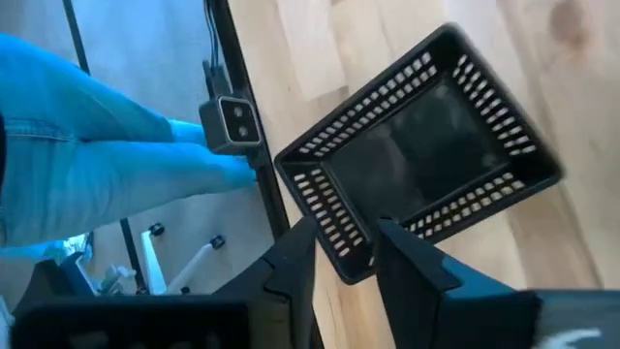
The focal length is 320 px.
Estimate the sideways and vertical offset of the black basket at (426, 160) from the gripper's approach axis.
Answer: Right by 8.0 cm; down by 2.2 cm
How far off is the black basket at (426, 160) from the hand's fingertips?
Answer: Approximately 16.8 cm
